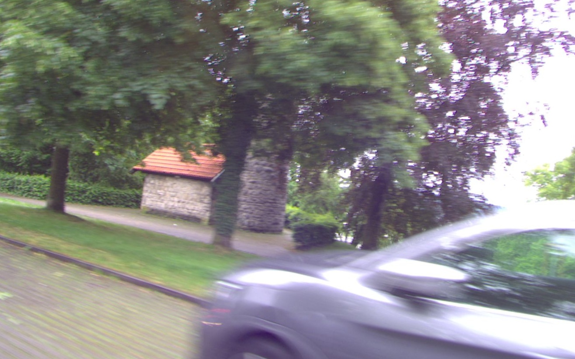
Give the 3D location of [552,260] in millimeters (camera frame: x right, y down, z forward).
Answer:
(1181, 344, 1810)

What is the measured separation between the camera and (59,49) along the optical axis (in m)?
6.97

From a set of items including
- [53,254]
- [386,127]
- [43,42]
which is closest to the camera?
[43,42]

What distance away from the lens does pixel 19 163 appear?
29173 mm

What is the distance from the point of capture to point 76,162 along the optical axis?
29.3m

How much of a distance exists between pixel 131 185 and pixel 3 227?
2171 cm

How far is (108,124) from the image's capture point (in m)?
18.0

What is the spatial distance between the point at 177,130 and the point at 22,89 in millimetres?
8730

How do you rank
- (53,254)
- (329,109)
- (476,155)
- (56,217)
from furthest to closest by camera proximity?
1. (476,155)
2. (56,217)
3. (329,109)
4. (53,254)

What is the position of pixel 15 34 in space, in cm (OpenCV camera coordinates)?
(-381, -196, 656)

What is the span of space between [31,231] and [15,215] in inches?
138

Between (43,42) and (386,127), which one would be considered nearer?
(43,42)

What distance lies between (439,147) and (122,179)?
830 inches

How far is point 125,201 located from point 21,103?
74.5ft

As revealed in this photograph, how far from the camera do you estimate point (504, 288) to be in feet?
9.85

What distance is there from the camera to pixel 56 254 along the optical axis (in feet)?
23.6

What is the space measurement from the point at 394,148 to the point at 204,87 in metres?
4.23

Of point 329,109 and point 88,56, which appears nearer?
point 88,56

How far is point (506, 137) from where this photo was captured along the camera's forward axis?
16.0m

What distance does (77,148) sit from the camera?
7.66m

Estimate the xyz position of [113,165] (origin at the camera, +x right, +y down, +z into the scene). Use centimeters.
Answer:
(-1040, -74, 2712)

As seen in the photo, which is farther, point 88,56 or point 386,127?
point 386,127

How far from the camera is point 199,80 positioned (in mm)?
8058
